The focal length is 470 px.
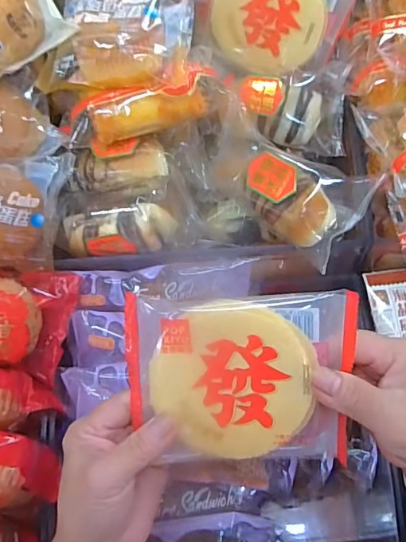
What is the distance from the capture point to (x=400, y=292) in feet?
1.46

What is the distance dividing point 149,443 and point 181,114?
27.7 centimetres

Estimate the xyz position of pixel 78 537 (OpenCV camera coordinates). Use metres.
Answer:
(-0.075, 0.161, 0.291)

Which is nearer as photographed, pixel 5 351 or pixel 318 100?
pixel 5 351

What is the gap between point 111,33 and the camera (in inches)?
14.85

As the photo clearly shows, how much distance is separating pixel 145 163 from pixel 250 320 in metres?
0.21

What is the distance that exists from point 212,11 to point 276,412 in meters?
0.39

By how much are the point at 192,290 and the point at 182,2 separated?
24.9 cm

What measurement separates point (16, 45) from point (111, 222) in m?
0.15

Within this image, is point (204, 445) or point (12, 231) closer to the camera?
point (204, 445)

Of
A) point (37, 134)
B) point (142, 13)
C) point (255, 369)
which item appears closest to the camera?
point (255, 369)

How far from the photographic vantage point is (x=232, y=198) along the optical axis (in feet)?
1.52

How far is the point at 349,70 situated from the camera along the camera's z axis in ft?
1.40

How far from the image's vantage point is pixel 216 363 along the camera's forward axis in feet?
0.98

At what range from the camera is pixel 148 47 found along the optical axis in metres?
0.39

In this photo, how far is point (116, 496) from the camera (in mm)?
288

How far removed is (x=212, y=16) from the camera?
18.66 inches

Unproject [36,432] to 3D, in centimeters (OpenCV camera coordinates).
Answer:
(-14.4, 14.0, 42.3)

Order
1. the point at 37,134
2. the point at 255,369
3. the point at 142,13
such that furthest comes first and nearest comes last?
the point at 37,134, the point at 142,13, the point at 255,369

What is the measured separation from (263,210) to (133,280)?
13.3 cm

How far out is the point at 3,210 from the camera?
1.238 feet

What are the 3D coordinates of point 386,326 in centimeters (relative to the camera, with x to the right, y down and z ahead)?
(17.3, 5.2, 43.6)
